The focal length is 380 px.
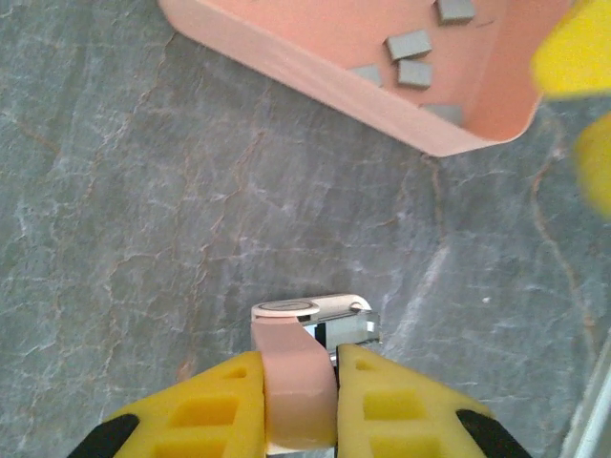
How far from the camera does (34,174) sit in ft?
0.54

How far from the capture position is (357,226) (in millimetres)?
188

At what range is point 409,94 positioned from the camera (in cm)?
19.8

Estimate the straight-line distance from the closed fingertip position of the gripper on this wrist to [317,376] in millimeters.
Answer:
17

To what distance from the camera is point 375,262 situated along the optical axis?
18.8cm

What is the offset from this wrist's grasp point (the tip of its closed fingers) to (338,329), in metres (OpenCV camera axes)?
(0.013, 0.004, 0.053)

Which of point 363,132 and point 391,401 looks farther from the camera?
point 363,132

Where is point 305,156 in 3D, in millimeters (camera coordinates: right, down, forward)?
(3, -37, 187)

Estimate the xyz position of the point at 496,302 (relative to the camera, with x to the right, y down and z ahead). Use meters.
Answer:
(0.104, 0.039, 0.198)

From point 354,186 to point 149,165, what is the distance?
0.324 ft

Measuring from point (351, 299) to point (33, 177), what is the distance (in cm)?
15.2

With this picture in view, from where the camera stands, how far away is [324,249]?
18.4cm

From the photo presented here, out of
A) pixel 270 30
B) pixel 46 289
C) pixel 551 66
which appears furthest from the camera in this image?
pixel 270 30

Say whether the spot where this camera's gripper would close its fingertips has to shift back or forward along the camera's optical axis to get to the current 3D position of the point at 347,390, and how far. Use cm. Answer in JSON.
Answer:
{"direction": "back", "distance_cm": 2.4}

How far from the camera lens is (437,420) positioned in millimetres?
60

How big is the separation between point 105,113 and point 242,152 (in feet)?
0.21

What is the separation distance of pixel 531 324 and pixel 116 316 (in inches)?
8.22

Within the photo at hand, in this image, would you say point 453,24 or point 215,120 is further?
point 453,24

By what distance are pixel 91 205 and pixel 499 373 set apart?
21.7cm

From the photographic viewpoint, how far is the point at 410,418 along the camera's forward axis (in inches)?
2.75

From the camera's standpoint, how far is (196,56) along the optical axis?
0.18 metres

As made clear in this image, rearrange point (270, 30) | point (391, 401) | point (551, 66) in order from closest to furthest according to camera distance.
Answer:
1. point (391, 401)
2. point (551, 66)
3. point (270, 30)

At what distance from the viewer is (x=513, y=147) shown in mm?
209

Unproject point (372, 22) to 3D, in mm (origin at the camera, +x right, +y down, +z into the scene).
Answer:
(38, -110, 198)

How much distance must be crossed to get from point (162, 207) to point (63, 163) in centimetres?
4.7

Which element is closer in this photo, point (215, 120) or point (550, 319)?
point (215, 120)

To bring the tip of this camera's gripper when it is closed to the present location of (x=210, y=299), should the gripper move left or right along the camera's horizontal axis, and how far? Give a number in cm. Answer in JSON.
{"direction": "left", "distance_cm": 4.3}
